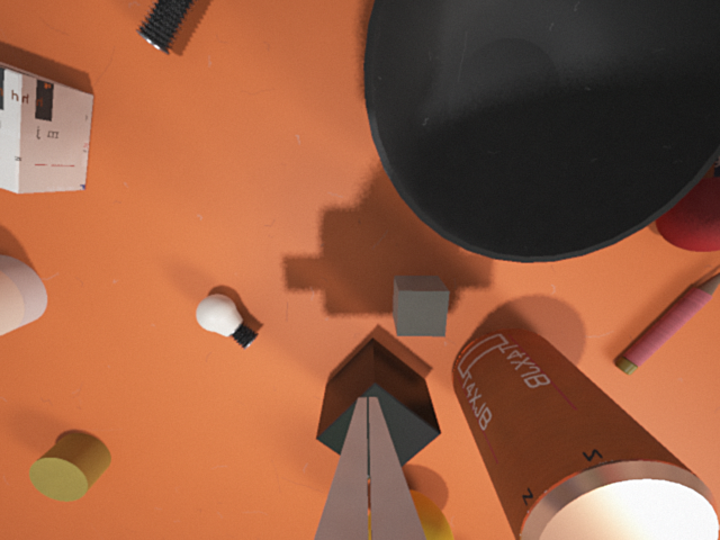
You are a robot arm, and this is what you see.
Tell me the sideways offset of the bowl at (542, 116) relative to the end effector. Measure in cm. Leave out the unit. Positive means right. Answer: 9.6
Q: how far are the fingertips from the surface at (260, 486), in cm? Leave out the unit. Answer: 18.2
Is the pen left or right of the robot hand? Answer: right
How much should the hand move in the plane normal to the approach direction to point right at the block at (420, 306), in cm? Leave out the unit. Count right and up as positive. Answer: (3.0, 3.1)
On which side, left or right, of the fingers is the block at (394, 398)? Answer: right
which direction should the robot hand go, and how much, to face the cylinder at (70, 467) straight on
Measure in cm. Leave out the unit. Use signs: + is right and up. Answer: (-21.2, -9.7)
